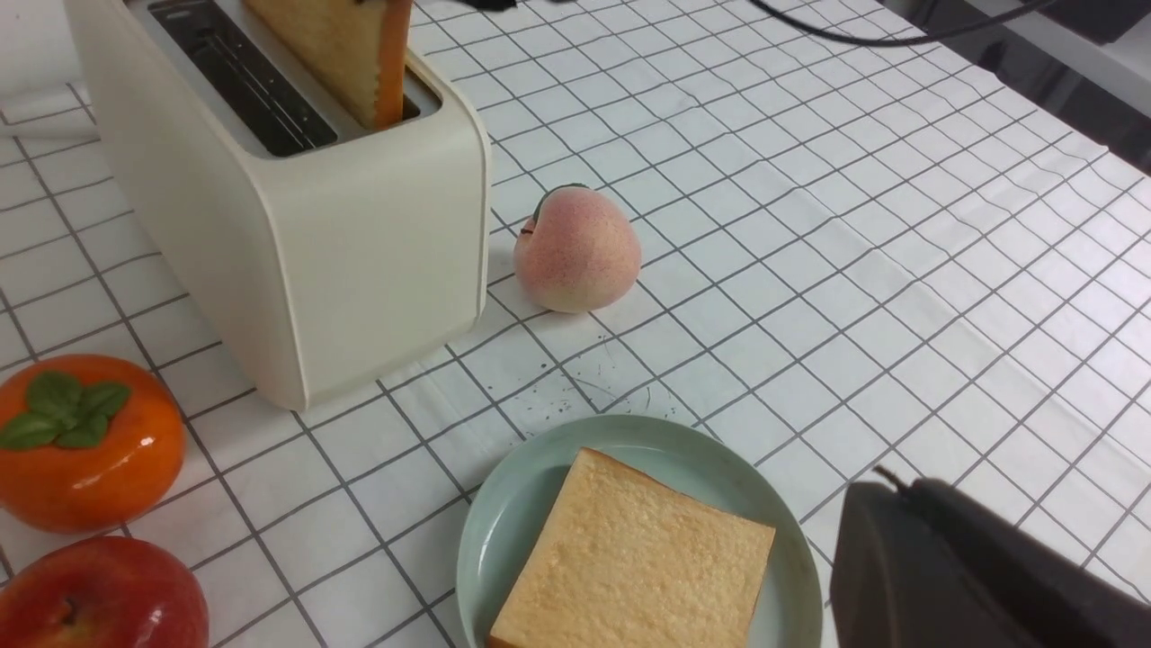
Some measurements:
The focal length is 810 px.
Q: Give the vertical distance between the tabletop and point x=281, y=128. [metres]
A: 0.156 metres
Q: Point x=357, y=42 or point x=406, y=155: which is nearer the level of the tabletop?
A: point x=406, y=155
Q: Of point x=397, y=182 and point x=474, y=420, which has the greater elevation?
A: point x=397, y=182
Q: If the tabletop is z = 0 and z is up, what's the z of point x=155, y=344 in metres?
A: 0.000 metres
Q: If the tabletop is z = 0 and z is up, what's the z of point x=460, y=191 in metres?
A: 0.145 metres
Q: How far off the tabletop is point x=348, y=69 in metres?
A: 0.178 metres
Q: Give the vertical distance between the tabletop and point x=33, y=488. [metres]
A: 0.052 metres
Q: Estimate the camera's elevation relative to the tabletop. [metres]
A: 0.399 metres
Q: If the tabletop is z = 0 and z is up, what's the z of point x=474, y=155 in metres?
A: 0.161 metres
